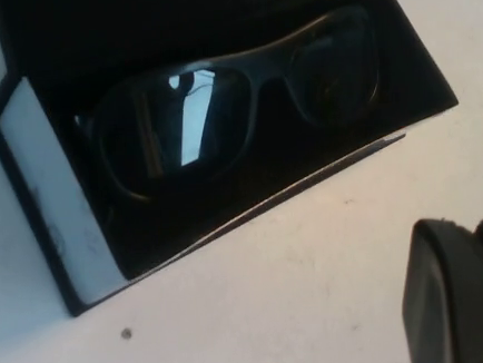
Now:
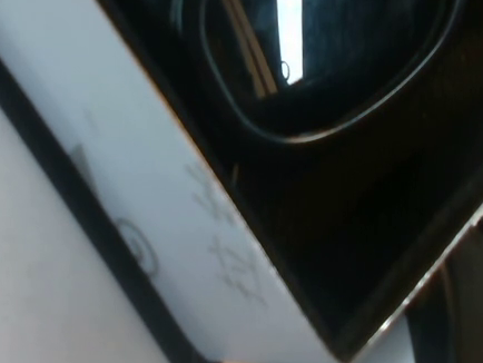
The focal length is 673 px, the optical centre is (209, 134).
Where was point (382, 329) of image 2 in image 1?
[149, 271]
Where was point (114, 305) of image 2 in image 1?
[41, 269]
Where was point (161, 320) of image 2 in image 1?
[64, 279]
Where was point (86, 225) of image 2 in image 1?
[34, 228]
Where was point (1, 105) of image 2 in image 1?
[3, 165]
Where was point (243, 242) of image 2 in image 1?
[94, 226]
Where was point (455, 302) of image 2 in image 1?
on the gripper
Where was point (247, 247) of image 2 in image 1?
[95, 229]
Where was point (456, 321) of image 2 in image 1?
on the gripper
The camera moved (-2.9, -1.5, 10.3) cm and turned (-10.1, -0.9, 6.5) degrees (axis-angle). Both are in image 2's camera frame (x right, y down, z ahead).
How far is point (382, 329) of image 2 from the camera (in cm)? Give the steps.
Same point in image 1: (149, 271)
Lens distortion: small
Corrected for the turn = (149, 271) rotated by (10.1, 0.9, -6.5) degrees = (170, 156)
Parallax in x = 170 − 382 = -212 px
Pixels from centre = 170 − 209 = -39 px
Depth = (focal length × move right − pixels from centre × move ahead) ÷ parallax = (673 × (-2.9) − (-39) × 10.3) ÷ (-212) = (-1951.7 − (-401.7)) ÷ (-212) = -1550 ÷ (-212) = 7.3 cm
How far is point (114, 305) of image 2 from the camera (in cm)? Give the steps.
Same point in image 1: (41, 269)
Lens distortion: small
Corrected for the turn = (41, 269) rotated by (10.1, 0.9, -6.5) degrees = (65, 166)
Parallax in y = 166 − 305 = -139 px
Pixels from centre = 166 − 134 = 32 px
Depth = (focal length × move down − pixels from centre × move ahead) ÷ parallax = (673 × (-1.5) − 32 × 10.3) ÷ (-139) = (-1009.5 − 329.6) ÷ (-139) = -1339.1 ÷ (-139) = 9.6 cm
